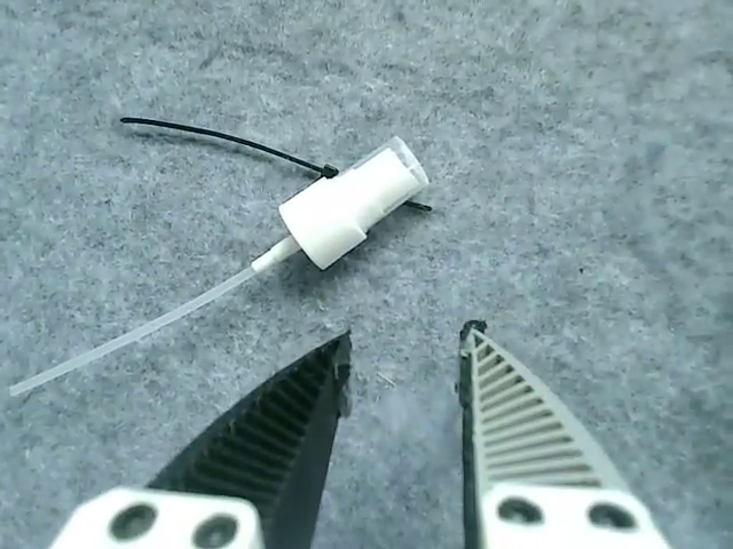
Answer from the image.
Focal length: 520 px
Measured from the camera, the surface at 410,87 is 16.8 cm away.
Measured from the camera, the surface at 157,456 is 16.3 cm away.
Measured from the camera, the surface at 394,158 is 14.8 cm away.
Measured from the camera, the surface at 545,276 is 15.3 cm away.
